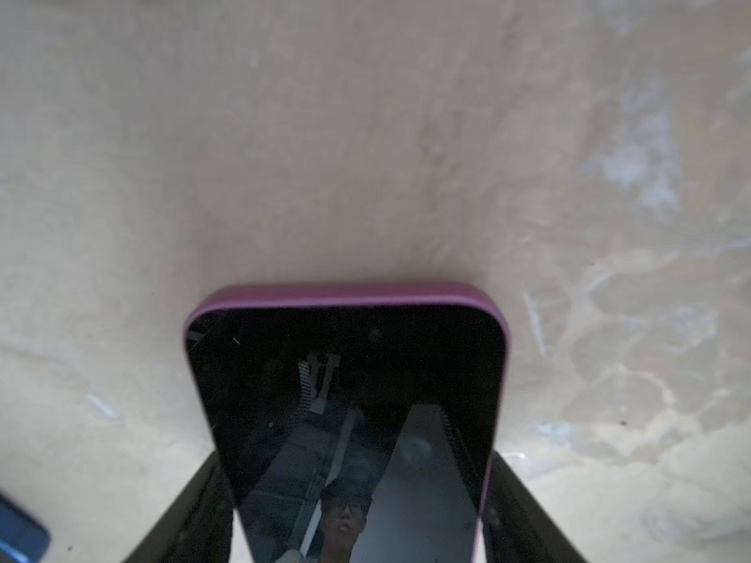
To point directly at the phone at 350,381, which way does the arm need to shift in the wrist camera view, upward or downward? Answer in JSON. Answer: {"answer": "up"}
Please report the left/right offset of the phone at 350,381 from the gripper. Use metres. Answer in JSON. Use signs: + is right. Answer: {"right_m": -0.004}
